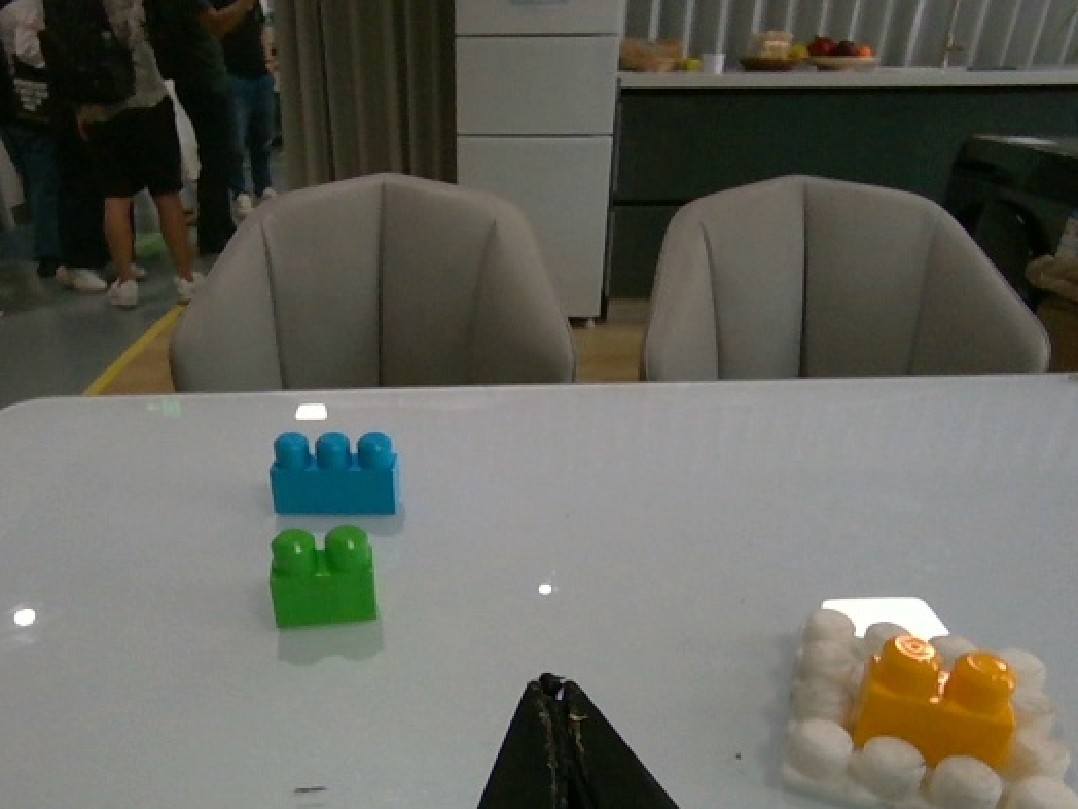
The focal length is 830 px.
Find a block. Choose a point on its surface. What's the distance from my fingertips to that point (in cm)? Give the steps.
Where the fingertips would meet: at (530, 680), depth ≈ 10.2 cm
Block: at (326, 482), depth ≈ 62.3 cm
Ahead = object depth - fingertip depth = 62.3 - 10.2 = 52.1 cm
Right of the fingertips ≈ -10.9 cm
Down from the fingertips ≈ -3.9 cm
Straight-line distance = sqrt(ahead^2 + right^2 + down^2) = sqrt(52.1^2 + (-10.9)^2 + (-3.9)^2) = 53.4 cm
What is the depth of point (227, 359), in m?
0.99
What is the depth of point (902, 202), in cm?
105.5
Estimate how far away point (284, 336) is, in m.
1.05
